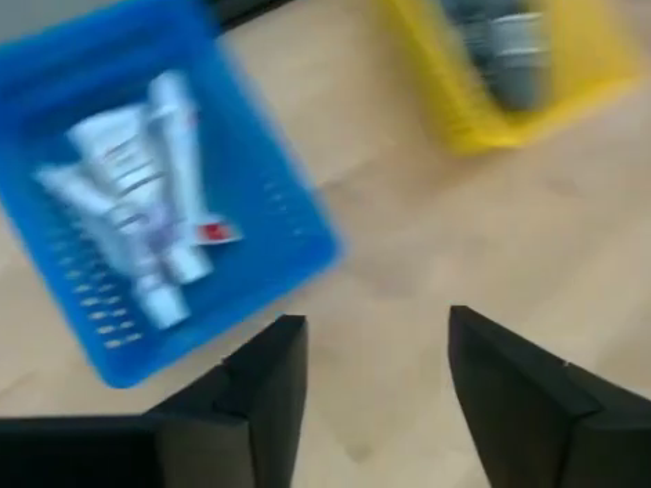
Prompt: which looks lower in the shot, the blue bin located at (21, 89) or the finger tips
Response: the finger tips

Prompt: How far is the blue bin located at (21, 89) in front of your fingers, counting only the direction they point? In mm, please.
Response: 119

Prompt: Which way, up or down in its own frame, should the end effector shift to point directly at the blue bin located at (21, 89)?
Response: up

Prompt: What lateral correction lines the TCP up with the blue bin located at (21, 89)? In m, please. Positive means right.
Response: -0.155

